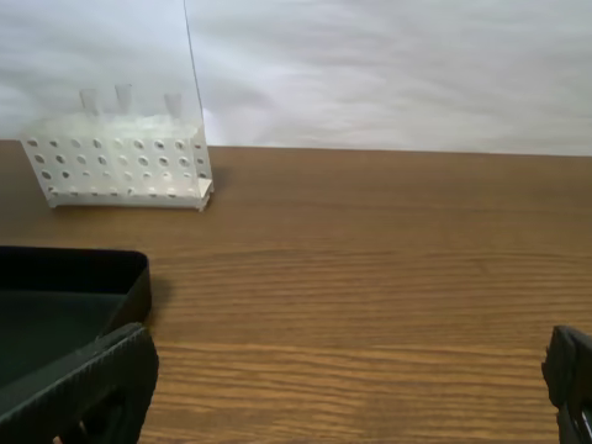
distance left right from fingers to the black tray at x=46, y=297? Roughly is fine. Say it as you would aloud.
left: two hundred sixty-nine millimetres
